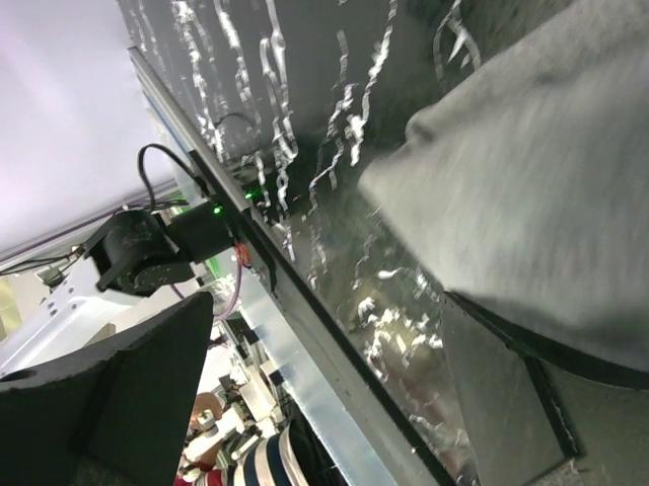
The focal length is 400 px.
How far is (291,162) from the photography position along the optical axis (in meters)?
0.260

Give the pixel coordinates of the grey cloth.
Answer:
(537,172)

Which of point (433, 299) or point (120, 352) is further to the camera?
point (433, 299)

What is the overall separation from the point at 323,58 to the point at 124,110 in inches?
23.06

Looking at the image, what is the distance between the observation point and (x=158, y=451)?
0.101 metres

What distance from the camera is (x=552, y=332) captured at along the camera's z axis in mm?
105

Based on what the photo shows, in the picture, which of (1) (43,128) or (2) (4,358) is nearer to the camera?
(2) (4,358)

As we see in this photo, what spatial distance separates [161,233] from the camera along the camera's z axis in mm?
422

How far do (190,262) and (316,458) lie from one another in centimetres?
86.8

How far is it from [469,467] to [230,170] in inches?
12.84

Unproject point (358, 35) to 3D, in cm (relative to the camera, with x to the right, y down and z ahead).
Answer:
(1.1, -7.9, 14.8)

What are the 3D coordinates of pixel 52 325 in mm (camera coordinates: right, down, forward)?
(-290, 82, 411)

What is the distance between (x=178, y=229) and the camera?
0.442 metres

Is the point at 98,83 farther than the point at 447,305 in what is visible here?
Yes

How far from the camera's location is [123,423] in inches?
3.30

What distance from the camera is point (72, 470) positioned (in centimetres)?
7.0

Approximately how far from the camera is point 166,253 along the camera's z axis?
418 mm

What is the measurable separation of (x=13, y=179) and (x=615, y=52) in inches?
30.29
